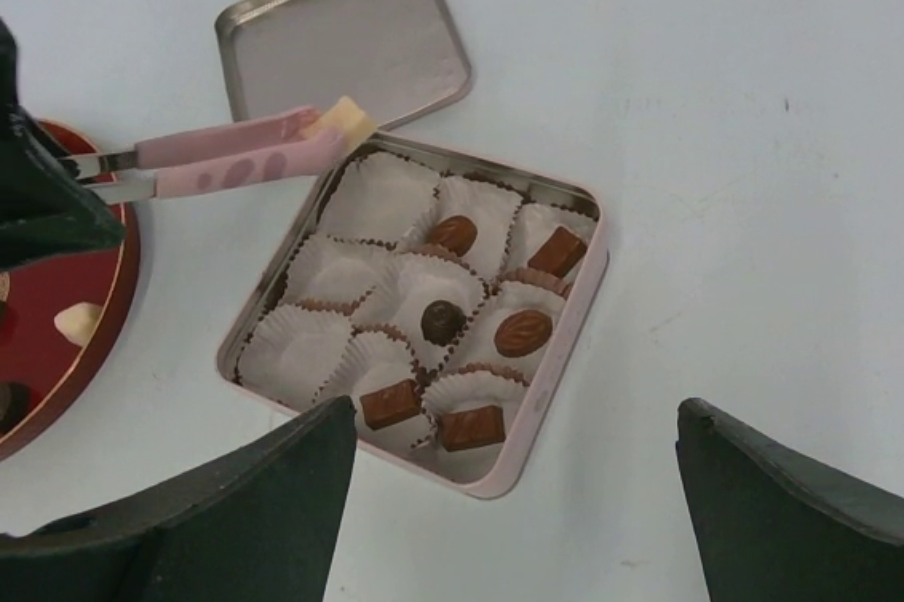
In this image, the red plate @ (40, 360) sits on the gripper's left.
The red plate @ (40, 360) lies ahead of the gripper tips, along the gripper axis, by 183 mm.
